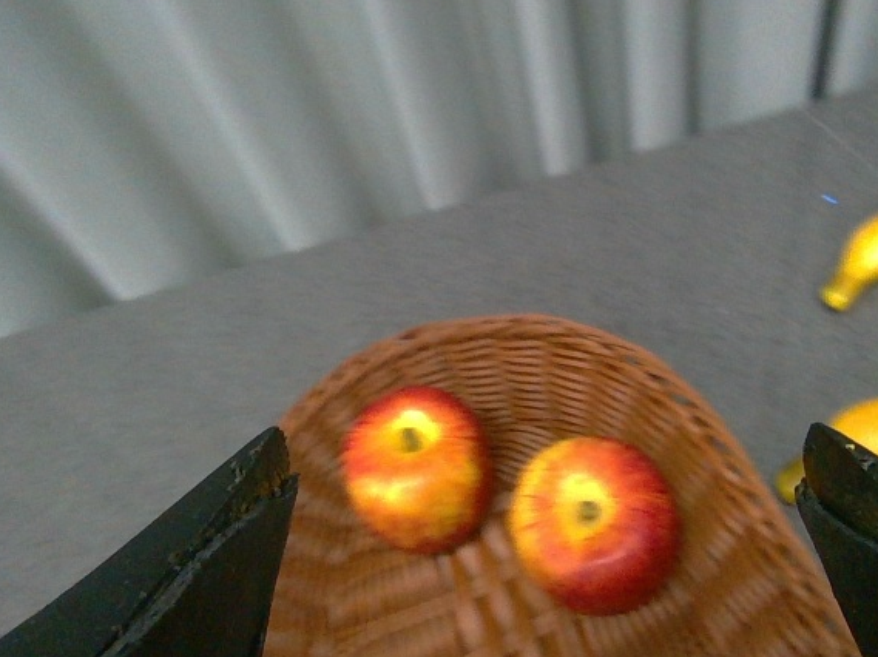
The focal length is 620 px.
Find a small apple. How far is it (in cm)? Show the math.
Position in the image: (593, 520)
Opposite edges: (567, 440), (624, 612)
Size in pixels = sqrt((624 - 567)^2 + (612 - 440)^2) = 181 px
True size: about 7.0 cm
Distance = focal length * true size / size in pixels = 620 * 7.0 / 181 = 24.0 cm
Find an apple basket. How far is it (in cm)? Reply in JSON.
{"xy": [747, 597], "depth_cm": 23.3}
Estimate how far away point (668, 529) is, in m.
0.239
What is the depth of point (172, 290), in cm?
55.6
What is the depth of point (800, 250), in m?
0.416
